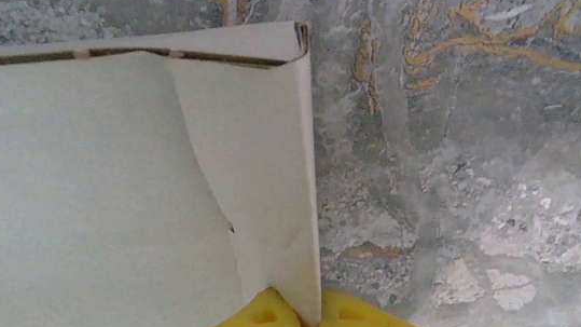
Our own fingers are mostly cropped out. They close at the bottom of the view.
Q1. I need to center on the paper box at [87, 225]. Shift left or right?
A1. left

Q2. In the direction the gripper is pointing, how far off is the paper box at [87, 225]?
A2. 1.9 centimetres

